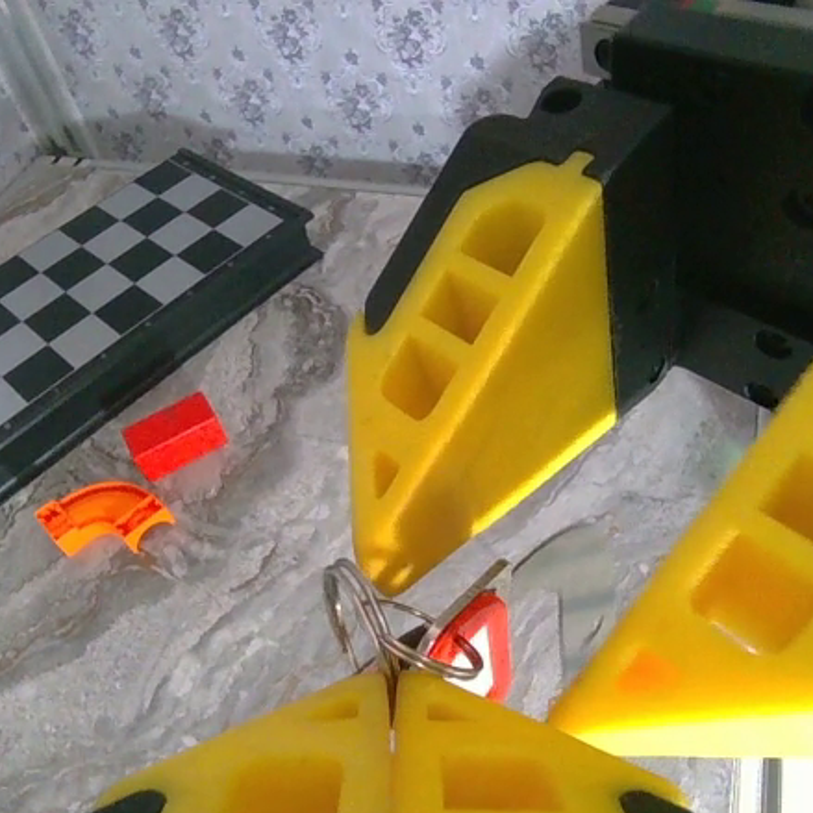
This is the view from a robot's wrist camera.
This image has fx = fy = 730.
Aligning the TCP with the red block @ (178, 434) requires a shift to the left.
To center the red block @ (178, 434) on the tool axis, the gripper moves 5.4 inches left and 5.0 inches down.
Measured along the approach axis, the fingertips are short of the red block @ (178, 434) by 14.3 inches.
